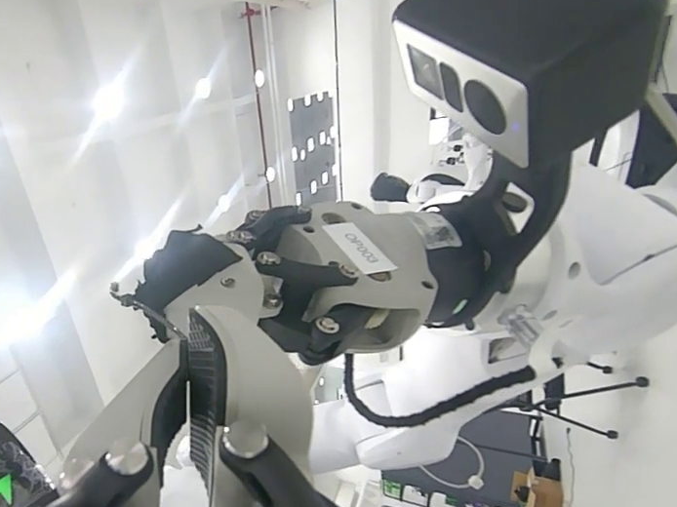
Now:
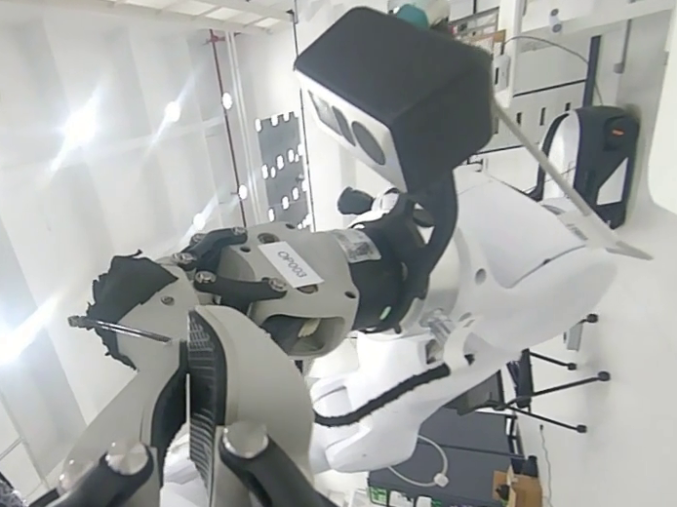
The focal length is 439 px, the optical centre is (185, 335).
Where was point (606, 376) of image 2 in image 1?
[644, 382]
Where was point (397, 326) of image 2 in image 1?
[470, 321]
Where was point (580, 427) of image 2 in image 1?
[611, 432]
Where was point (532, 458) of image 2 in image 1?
[555, 461]
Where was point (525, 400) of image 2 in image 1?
[554, 402]
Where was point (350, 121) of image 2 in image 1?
[464, 80]
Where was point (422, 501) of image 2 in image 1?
[437, 497]
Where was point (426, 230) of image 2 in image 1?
[519, 216]
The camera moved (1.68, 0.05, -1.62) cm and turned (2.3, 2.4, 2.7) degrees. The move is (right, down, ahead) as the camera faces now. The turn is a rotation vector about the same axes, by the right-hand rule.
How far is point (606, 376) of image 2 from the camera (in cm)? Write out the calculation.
Match in image 1: (644, 382)
Lens distortion: small
Without the rotation = (644, 382) rotated by (-2.3, -2.4, -2.7) degrees = (611, 377)
Disparity in x = 611 - 606 = 5 px, too small to triangulate
Depth by eye ≈ 221.7 cm
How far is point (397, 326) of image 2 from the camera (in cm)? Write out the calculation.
Match in image 1: (470, 321)
Lens distortion: small
Without the rotation = (470, 321) rotated by (-2.3, -2.4, -2.7) degrees = (444, 326)
Disparity in x = 444 - 397 = 47 px
Pixels from centre = 444 - 185 = 259 px
Depth = (focal length · move right - pixels from centre · move ahead) / disparity = (439 · 1.68 - 259 · (-1.62)) / 47 = (737.52 - (-419.58)) / 47 = 1157.1 / 47 = 24.6 cm
